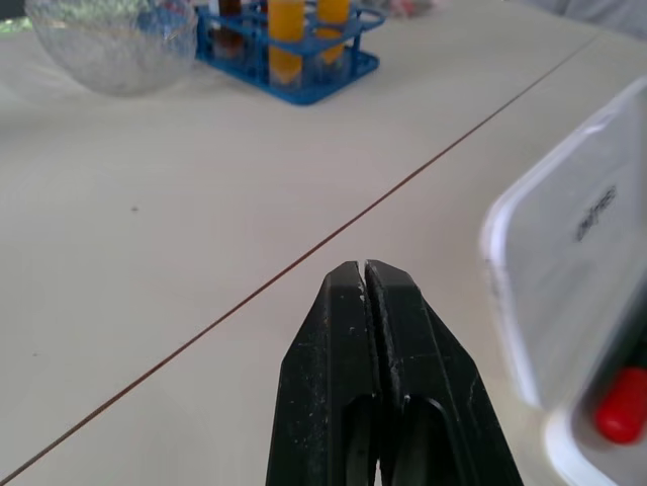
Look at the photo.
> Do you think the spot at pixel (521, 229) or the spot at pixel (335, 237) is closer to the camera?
It looks like the spot at pixel (521, 229) is nearer.
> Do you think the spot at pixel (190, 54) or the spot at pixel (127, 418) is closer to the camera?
It looks like the spot at pixel (127, 418) is nearer.
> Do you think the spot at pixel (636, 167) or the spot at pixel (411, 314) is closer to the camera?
It looks like the spot at pixel (411, 314) is nearer.
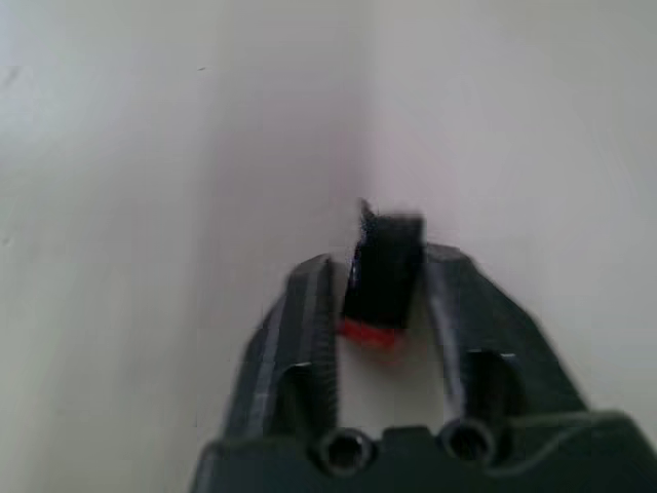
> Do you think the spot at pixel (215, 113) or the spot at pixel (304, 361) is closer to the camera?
It looks like the spot at pixel (304, 361) is nearer.
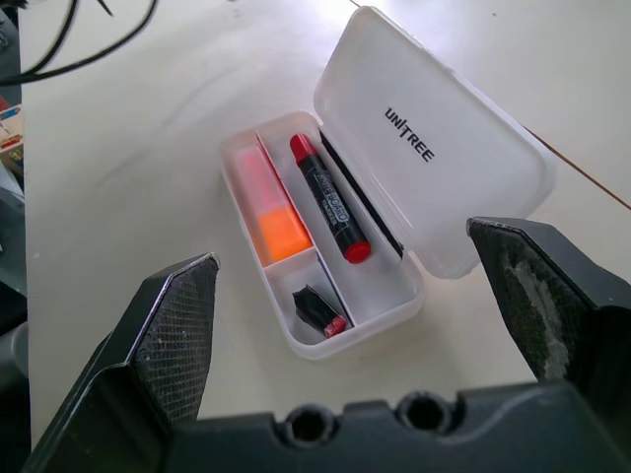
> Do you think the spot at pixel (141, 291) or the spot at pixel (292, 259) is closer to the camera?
It looks like the spot at pixel (141, 291) is nearer.
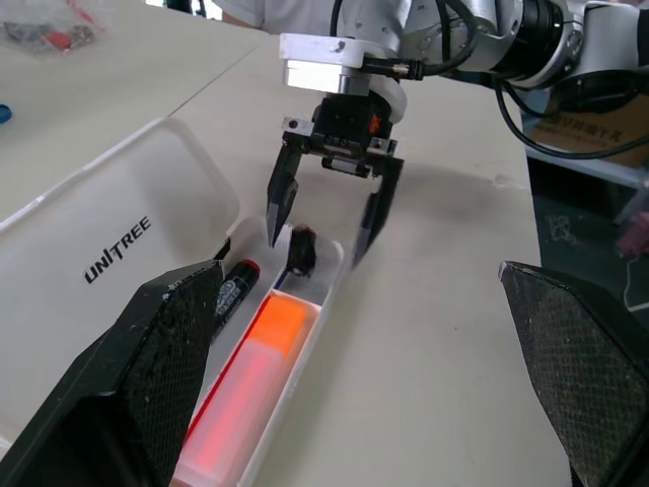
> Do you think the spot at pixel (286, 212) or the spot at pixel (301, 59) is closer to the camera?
It looks like the spot at pixel (301, 59) is nearer.
